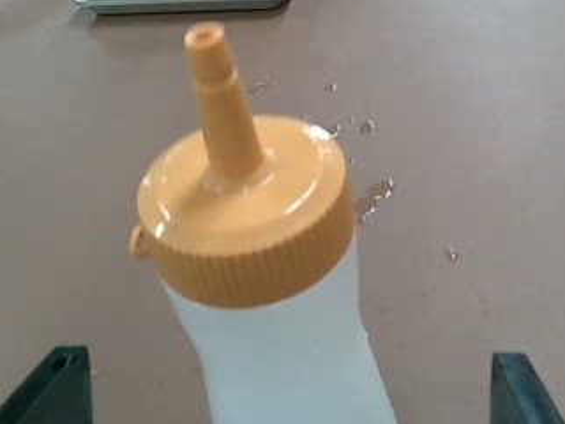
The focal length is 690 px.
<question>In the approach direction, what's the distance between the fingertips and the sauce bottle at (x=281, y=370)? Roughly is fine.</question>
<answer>Approx. 1 cm</answer>
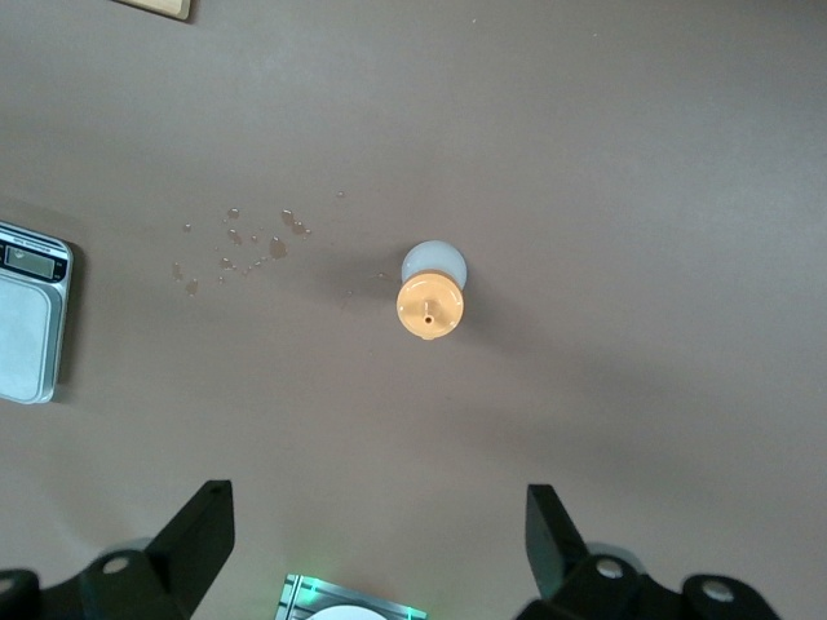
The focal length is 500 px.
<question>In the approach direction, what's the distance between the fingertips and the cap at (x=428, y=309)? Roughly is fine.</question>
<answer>Approx. 23 cm</answer>
